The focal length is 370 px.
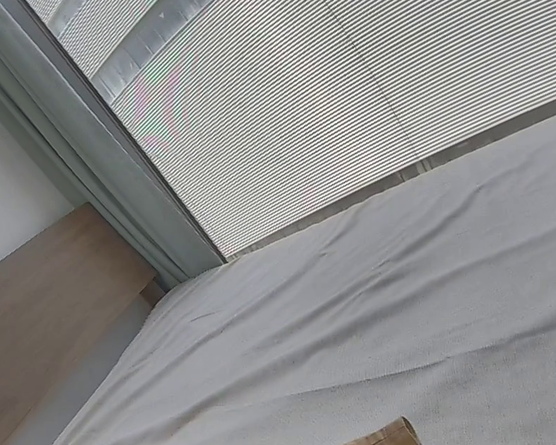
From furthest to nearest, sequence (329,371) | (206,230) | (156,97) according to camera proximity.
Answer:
(206,230) > (156,97) > (329,371)

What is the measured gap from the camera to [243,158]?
1.215m

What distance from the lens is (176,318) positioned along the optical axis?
1.037 metres

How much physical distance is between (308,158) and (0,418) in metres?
1.158

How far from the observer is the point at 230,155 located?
122.2 centimetres

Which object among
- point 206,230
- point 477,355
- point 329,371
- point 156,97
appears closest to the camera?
point 477,355

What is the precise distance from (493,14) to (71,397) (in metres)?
1.586

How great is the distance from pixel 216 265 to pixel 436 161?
0.814 metres

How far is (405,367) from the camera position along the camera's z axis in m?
0.397

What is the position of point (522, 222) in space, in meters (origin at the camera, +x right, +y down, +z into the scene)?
(0.371, -0.015, 0.517)

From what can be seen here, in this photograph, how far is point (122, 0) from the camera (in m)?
1.100

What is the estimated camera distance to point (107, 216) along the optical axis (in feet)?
4.255

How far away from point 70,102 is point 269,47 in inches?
26.29

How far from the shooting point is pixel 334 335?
53.1 cm

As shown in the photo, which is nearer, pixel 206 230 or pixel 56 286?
pixel 56 286

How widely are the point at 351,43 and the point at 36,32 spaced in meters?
1.093

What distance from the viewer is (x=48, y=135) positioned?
1.170 meters

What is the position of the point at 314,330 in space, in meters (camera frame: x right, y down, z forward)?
(0.061, 0.170, 0.573)

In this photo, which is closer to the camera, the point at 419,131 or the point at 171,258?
the point at 419,131

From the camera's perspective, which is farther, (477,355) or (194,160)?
(194,160)

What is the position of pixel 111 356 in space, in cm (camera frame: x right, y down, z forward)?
(-54.5, 42.1, 106.6)

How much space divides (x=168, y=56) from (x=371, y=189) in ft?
2.514

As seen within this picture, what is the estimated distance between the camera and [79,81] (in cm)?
121.3
